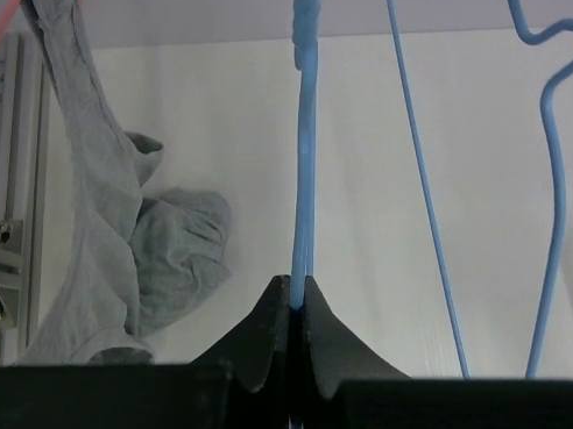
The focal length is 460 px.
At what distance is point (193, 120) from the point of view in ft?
1.952

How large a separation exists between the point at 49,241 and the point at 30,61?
22.9cm

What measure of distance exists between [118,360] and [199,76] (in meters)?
0.374

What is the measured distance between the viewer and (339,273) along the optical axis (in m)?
0.550

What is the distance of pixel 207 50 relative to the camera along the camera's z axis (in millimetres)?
621

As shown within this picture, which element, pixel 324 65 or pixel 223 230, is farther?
pixel 324 65

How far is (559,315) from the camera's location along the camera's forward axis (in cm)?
54.6

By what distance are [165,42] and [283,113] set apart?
187mm

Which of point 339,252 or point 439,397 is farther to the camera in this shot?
point 339,252

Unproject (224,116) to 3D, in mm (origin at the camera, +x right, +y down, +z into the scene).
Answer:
(-81, -127, 597)

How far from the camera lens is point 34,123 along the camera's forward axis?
1.827ft

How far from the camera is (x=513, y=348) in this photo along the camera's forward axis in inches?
21.02

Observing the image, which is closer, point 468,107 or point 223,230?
point 223,230

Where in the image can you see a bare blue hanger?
[305, 123]

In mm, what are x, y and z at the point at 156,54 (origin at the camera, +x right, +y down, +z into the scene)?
(-175, -216, 617)

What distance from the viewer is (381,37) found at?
637mm

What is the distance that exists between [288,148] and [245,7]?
0.180 metres

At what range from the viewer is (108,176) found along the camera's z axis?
0.318 m
